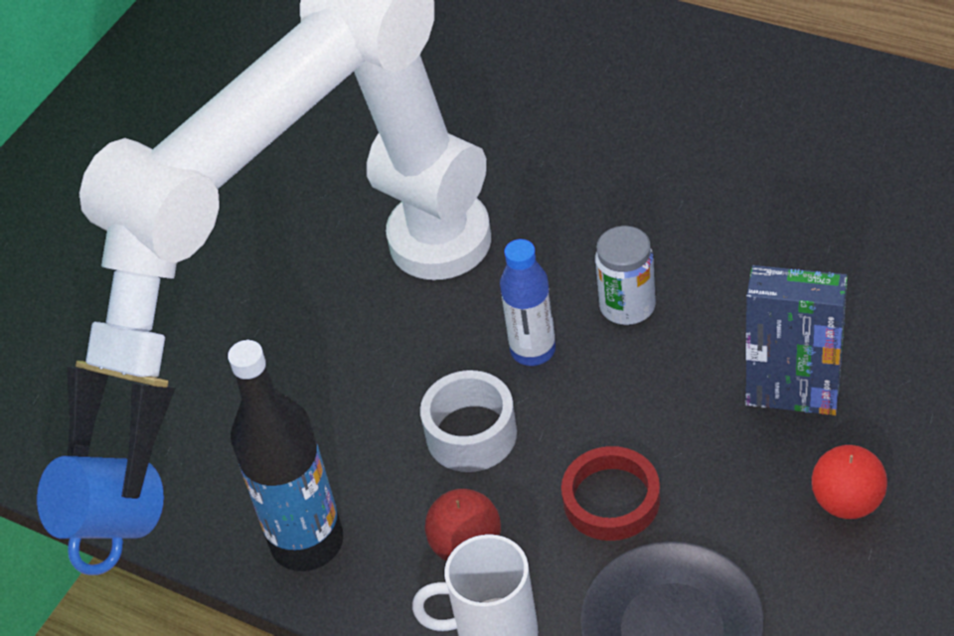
How far away does the jar at column 625, row 275 sit from the point where this was shot?
A. 1.90 m
B. 2.98 m
C. 4.67 m
=> A. 1.90 m
Can you estimate how far the jar at column 625, row 275 is from point column 497, row 191?
A. 0.46 m
B. 0.27 m
=> B. 0.27 m
Estimate how far from the lens the mug at column 95, row 505 is.
A. 1.68 m
B. 0.37 m
C. 0.79 m
=> A. 1.68 m
How far is the bottle at column 282, row 467 from me, looking through this camera?
A. 9.34 m
B. 5.26 m
C. 1.67 m
D. 2.97 m
=> C. 1.67 m
The bottle at column 282, row 467 to the mug at column 95, row 505, how far?
A. 0.09 m
B. 0.18 m
=> B. 0.18 m
If I'm looking through this camera, how far away is point column 455, row 268?
A. 1.12 m
B. 2.02 m
=> B. 2.02 m
